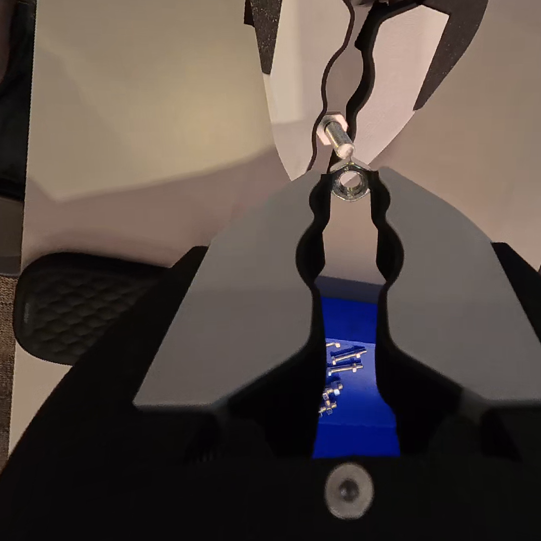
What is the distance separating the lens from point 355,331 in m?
0.43

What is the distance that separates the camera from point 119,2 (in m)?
0.37

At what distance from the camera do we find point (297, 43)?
14.8 centimetres

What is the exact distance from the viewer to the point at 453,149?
416 mm

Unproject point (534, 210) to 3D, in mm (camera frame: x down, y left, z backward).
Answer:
(-71, -319, -447)

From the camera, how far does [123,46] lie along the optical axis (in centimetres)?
38.4

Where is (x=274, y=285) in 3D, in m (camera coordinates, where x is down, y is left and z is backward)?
(0.002, -0.002, -0.088)

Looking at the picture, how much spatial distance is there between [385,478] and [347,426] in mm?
575

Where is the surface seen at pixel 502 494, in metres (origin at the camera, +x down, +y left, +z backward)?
(0.026, -0.028, -0.050)

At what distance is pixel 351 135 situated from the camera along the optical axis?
0.565 ft

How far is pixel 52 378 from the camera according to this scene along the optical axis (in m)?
0.55

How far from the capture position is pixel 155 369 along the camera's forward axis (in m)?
0.08

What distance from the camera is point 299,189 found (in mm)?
115

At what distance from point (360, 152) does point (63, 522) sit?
0.510 ft
